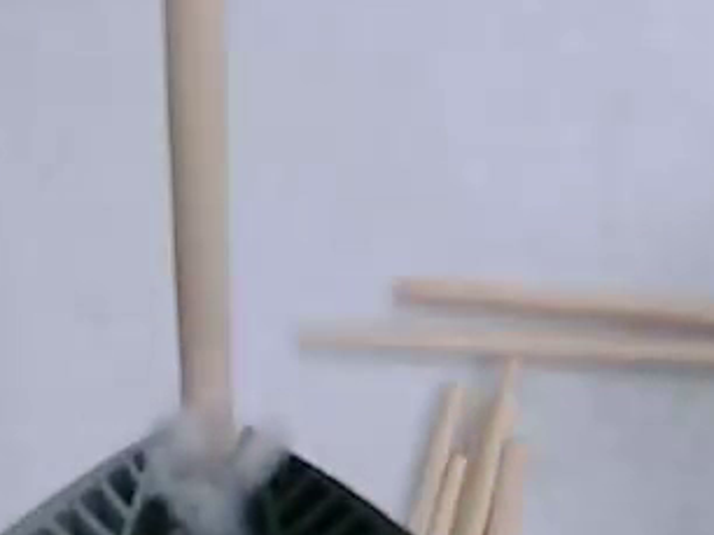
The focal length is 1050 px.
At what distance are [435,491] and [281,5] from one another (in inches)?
5.54

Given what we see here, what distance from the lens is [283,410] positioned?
0.284 m

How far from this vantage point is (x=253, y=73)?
0.975 feet

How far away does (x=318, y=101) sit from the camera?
295 mm

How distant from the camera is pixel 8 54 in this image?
30.5 centimetres

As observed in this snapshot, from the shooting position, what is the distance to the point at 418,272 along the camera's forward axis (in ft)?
0.937

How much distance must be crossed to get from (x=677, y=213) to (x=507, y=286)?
0.154ft

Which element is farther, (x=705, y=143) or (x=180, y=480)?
(x=705, y=143)

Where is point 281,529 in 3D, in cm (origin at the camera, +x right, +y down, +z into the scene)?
(-0.8, 2.8, 11.4)

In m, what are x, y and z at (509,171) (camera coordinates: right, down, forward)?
(0.041, -0.026, 0.287)

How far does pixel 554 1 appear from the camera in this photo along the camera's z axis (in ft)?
0.957

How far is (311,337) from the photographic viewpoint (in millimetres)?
286

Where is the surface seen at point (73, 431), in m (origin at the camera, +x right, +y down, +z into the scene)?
(-0.079, 0.046, 0.289)

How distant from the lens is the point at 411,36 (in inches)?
11.59

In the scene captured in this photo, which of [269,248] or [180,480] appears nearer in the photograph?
[180,480]

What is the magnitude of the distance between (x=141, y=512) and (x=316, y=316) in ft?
0.581

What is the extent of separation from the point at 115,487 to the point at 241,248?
0.585 feet

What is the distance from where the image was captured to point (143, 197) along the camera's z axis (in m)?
0.295

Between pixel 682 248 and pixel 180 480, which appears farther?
pixel 682 248

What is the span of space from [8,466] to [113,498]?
0.195 meters

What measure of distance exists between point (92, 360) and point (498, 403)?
0.368ft
